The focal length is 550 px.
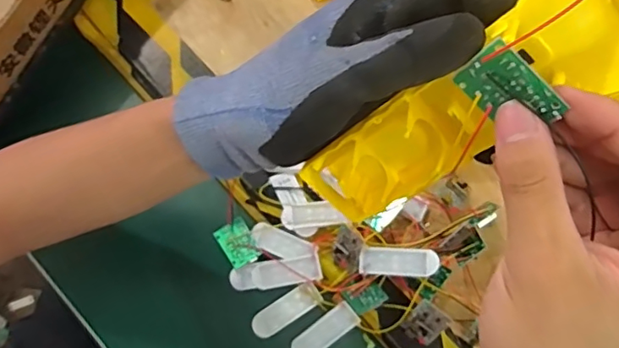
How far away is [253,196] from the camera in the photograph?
1.474 ft

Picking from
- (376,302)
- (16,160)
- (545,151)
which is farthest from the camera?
(376,302)

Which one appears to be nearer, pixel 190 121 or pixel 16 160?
pixel 190 121

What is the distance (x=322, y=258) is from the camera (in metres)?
0.440

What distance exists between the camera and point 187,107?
10.33 inches

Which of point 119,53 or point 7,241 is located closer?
point 7,241

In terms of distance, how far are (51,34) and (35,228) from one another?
0.184m

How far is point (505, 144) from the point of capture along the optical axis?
0.197m

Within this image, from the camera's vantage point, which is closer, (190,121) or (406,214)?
(190,121)

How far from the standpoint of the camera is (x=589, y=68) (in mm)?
204

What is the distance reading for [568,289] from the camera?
7.20 inches

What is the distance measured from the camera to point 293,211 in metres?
0.439

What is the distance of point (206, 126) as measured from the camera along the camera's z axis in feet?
0.847

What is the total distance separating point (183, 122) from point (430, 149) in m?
0.117

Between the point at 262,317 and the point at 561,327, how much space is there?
11.39 inches

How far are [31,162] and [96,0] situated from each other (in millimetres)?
213

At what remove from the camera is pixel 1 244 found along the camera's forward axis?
371mm

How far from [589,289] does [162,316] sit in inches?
13.43

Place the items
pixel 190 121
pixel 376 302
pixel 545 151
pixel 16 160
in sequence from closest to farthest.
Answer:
pixel 545 151, pixel 190 121, pixel 16 160, pixel 376 302

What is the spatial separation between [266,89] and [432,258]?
23.3 cm

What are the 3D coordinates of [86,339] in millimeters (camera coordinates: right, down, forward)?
(-218, 162, 541)

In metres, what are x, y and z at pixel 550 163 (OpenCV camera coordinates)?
(0.082, -0.004, 0.188)

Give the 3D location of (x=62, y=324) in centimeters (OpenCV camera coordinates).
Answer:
(-24.7, 15.1, 55.3)
